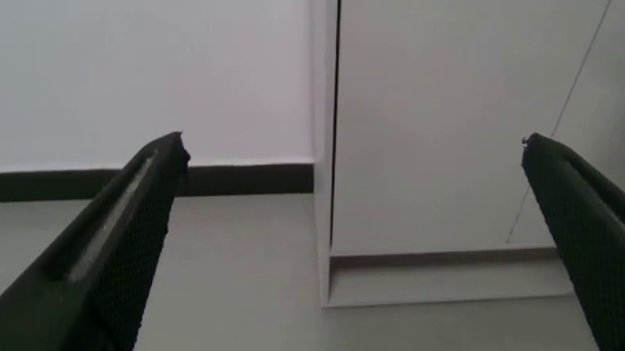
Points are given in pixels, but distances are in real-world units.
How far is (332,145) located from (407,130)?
86 mm

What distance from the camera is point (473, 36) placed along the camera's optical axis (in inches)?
17.01

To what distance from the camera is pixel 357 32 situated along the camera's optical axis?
0.420 m

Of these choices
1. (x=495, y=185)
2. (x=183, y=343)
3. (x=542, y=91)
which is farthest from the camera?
(x=183, y=343)

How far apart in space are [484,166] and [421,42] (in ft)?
0.648

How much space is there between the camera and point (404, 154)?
52.5 centimetres

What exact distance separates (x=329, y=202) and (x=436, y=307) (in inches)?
12.89

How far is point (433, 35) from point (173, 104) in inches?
19.80

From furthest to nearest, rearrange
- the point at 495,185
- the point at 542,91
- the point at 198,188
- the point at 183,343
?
1. the point at 198,188
2. the point at 183,343
3. the point at 495,185
4. the point at 542,91

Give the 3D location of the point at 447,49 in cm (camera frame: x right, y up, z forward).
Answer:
(13.3, 12.5, 43.9)

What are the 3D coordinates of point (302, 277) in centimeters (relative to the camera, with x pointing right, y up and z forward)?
(-1.8, -17.7, 78.9)

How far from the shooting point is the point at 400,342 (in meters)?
0.713

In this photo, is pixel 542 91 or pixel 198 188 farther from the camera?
pixel 198 188

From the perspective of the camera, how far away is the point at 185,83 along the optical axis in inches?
29.82

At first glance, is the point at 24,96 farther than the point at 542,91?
Yes

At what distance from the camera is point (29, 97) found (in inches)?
29.77

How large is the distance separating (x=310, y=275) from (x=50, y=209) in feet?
1.719

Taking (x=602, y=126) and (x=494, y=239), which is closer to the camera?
(x=602, y=126)

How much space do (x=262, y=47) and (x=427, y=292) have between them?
48.9 cm

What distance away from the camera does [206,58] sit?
0.730m

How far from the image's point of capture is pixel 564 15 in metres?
0.423

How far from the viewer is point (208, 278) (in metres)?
0.783

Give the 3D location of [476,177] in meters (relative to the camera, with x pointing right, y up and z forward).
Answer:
(0.206, -0.003, 0.561)
